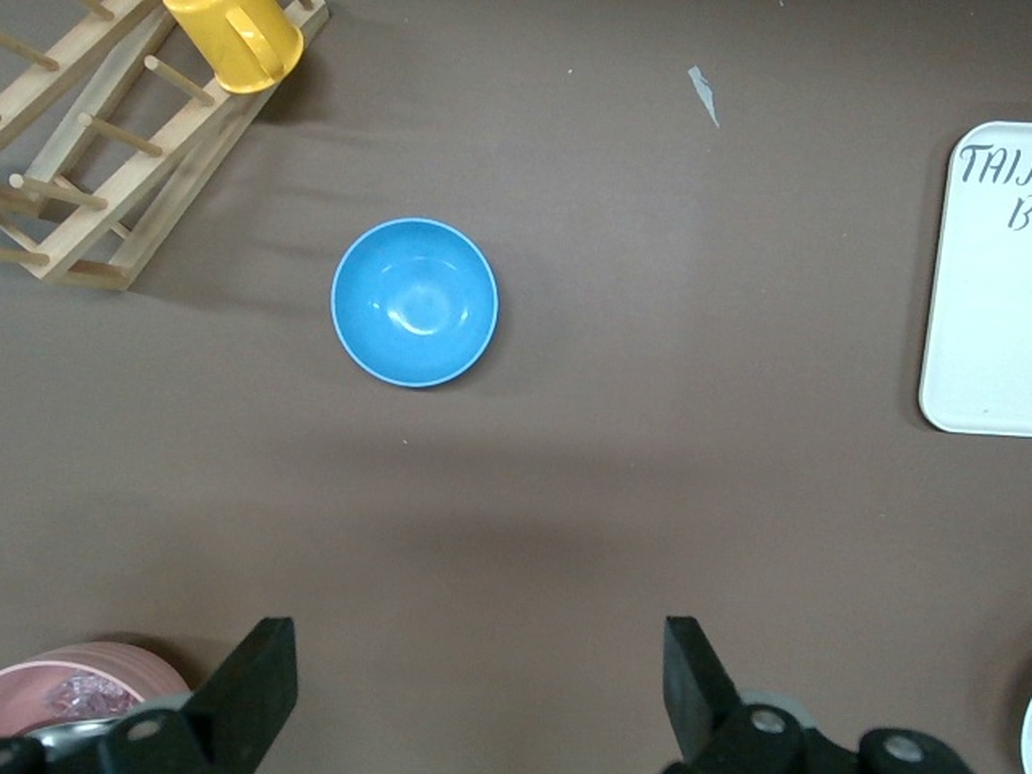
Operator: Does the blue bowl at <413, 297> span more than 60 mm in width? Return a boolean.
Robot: True
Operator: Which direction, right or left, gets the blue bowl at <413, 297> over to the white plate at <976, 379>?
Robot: right
